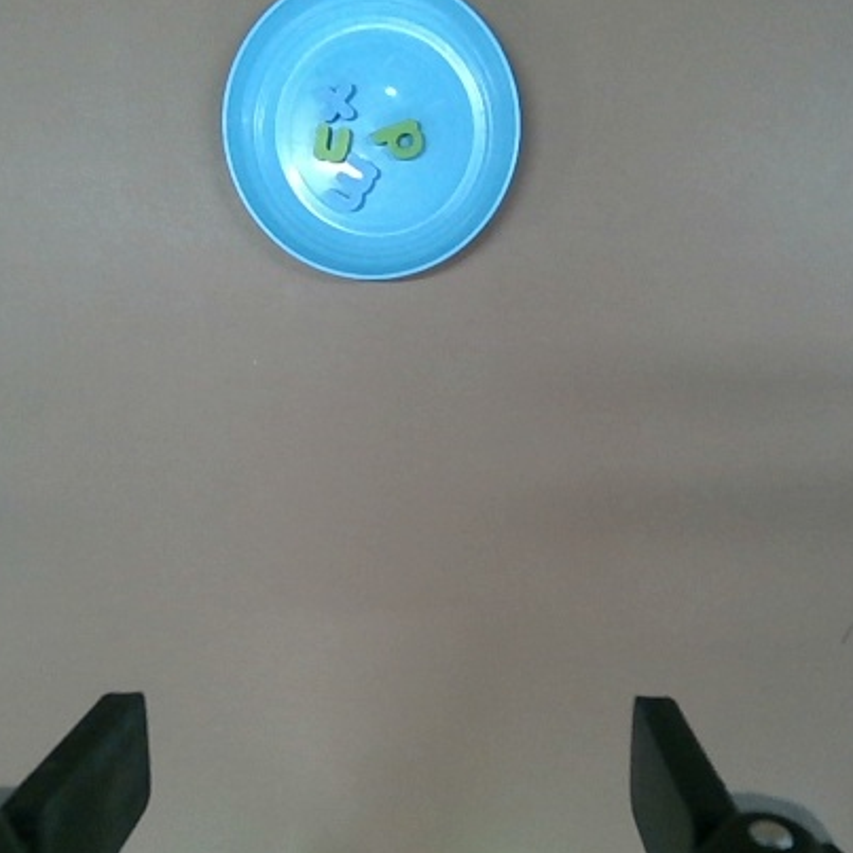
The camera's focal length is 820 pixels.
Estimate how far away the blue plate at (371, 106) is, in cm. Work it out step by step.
Real size ≈ 19.9 cm
Edges: (223, 123), (519, 123)
Apparent size = 519 - 223 = 296 px
Depth = focal length * real size / apparent size = 820 * 19.9 / 296 = 55.1 cm
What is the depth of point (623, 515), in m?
0.62
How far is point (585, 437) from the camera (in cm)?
60.8
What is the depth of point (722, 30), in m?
0.55
